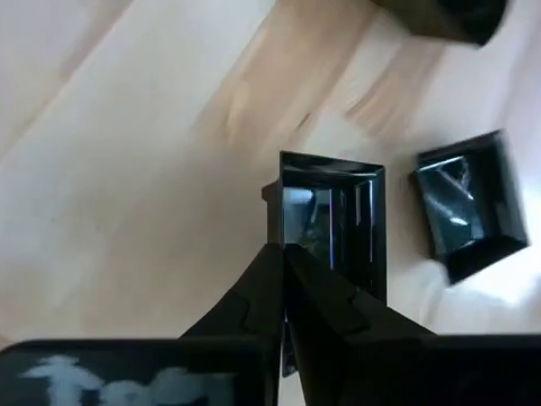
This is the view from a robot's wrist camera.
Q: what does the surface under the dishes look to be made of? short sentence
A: It looks like wood, or a wood-effect finish.
Q: Quick one: the spot at pixel (150, 162) or the spot at pixel (458, 158), which is farther out from the camera?
A: The more distant is the spot at pixel (458, 158).
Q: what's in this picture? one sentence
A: A slightly blurry view from above of gripper fingers over one of two angular, shiny dishes on a pale surface, with part of a rounded object at the top right.
Q: what is distance of the small square plate near (347, 226) to the camera
A: Depth: 14.1 cm.
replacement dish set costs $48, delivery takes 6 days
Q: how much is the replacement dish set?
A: $48 for the set
Q: Determine whether the spot at pixel (511, 268) is located at a distance greater than 43 cm from the camera.
A: No
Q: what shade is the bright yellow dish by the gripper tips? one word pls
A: Black
